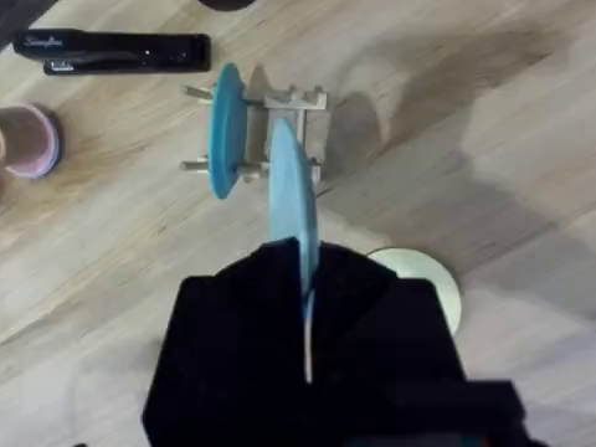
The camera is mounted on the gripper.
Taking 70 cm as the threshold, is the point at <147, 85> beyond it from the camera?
no

